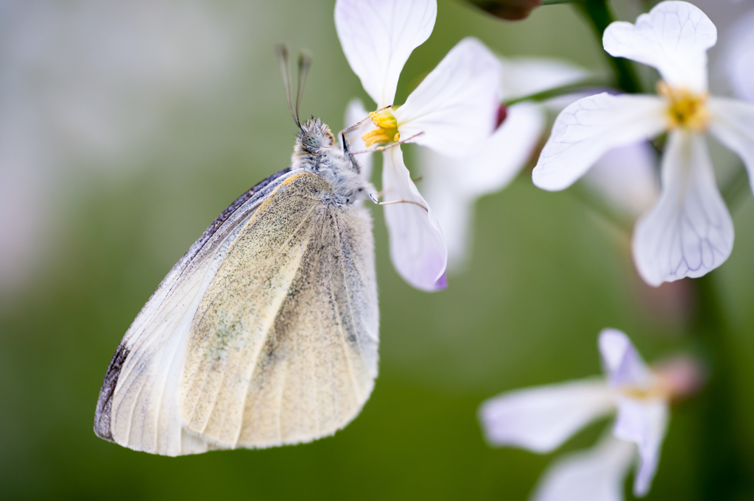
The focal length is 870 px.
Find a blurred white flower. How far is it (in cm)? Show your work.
Location: (586, 407)
Opposite edges: (492, 444), (700, 378)
Span in pixels = √((700 − 492)² + (444 − 378)²) = 218 px
Real span ≈ 1.7 cm
Depth = focal length × real span ÷ span in pixels = 870 × 1.7 ÷ 218 = 6.8 cm
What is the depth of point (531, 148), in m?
0.074
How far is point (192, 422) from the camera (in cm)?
6.6
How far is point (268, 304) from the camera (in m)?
0.068
